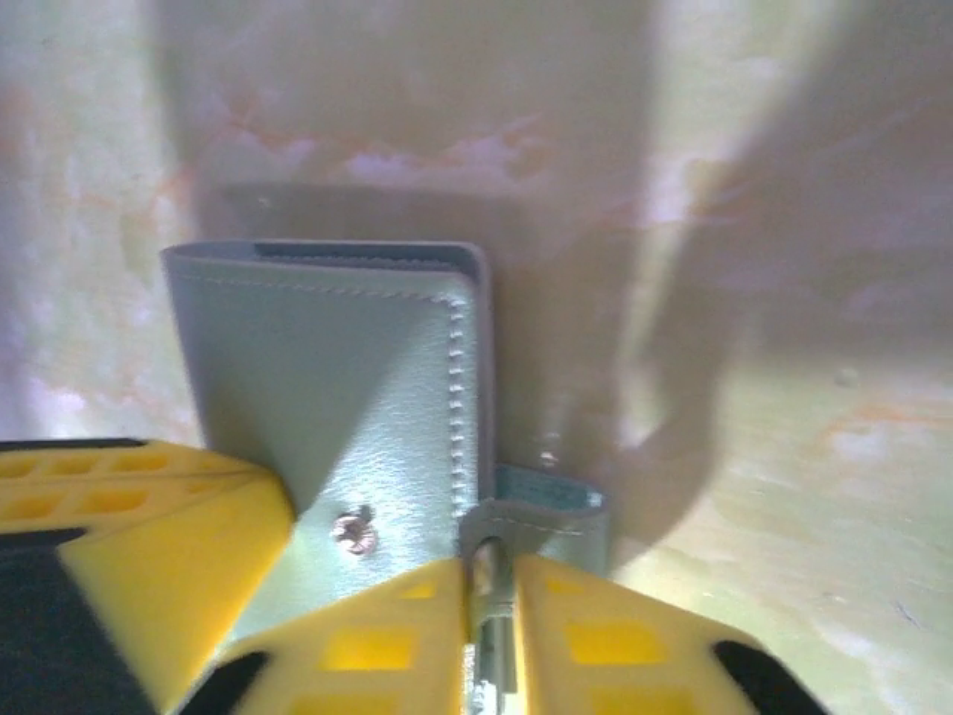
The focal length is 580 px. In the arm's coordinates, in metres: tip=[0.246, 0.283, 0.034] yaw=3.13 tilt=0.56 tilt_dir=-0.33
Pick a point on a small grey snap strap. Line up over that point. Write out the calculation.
Small grey snap strap: at (544, 514)
Where the gripper would land: (491, 585)
Error right in the image ~ 0.005 m
Error up in the image ~ 0.009 m
Image right, in the arm's axes = (cos(yaw), sin(yaw)) = (cos(3.13), sin(3.13)) = (-1.000, 0.012)
Image up, in the arm's axes = (-sin(yaw), cos(yaw)) = (-0.012, -1.000)
Move = error right * image right + error up * image up = 0.005 * (-1.000, 0.012) + 0.009 * (-0.012, -1.000) = (-0.005, -0.009) m
Goal = tip + move = (0.246, 0.283) + (-0.005, -0.009) = (0.241, 0.274) m
Distance to move = sqrt((-0.005)**2 + (-0.009)**2) = 0.010 m
Lined up before moving (within 0.02 m)? 0.010 < 0.02, so yes
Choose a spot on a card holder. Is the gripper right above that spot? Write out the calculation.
Card holder: at (328, 358)
Where the gripper would land: (491, 585)
Error right in the image ~ -0.034 m
Error up in the image ~ 0.034 m
Image right, in the arm's axes = (cos(yaw), sin(yaw)) = (cos(3.13), sin(3.13)) = (-1.000, 0.012)
Image up, in the arm's axes = (-sin(yaw), cos(yaw)) = (-0.012, -1.000)
Move = error right * image right + error up * image up = -0.034 * (-1.000, 0.012) + 0.034 * (-0.012, -1.000) = (0.034, -0.034) m
Goal = tip + move = (0.246, 0.283) + (0.034, -0.034) = (0.280, 0.249) m
Distance to move = sqrt(0.034**2 + (-0.034)**2) = 0.048 m
Lined up (within 0.02 m)? 0.048 >= 0.02, so no
